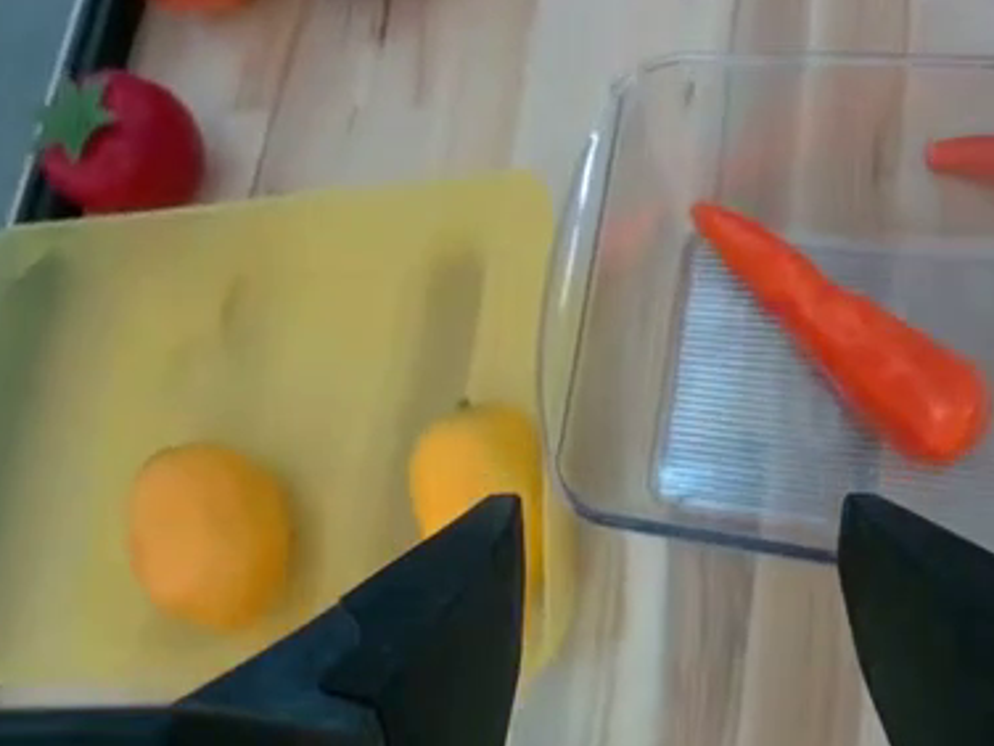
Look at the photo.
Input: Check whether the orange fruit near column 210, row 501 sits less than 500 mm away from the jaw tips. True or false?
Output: True
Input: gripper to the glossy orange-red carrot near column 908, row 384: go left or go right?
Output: right
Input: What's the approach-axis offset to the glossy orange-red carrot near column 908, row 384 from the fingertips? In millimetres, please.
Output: 199
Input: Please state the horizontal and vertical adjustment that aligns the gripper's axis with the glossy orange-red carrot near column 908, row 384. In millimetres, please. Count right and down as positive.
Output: (101, 50)
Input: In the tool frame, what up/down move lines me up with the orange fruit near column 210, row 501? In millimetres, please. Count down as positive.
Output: 100
